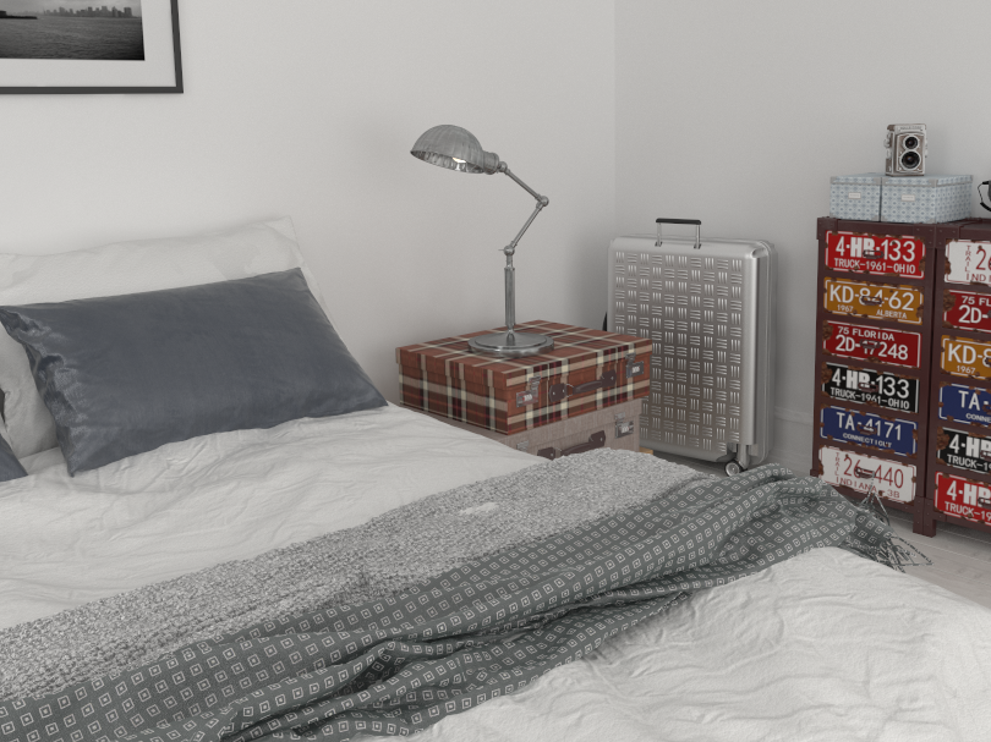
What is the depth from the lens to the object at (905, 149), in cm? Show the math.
Edges: (905, 123), (905, 175)
Actual span across the line of sight ≈ 15.7 cm
Apparent span = 175 − 123 = 52 px
Focal length ≈ 1080 px
Distance from the camera = focal length × actual span ÷ apparent span = 1080 × 15.7 ÷ 52 = 326.1 cm
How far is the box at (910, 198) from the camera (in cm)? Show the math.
Edges: (830, 197), (971, 198)
Actual span across the line of sight ≈ 43.3 cm
Apparent span = √((971 − 830)² + (198 − 197)²) = 141 px
Distance from the camera = focal length × actual span ÷ apparent span = 1080 × 43.3 ÷ 141 = 331.7 cm
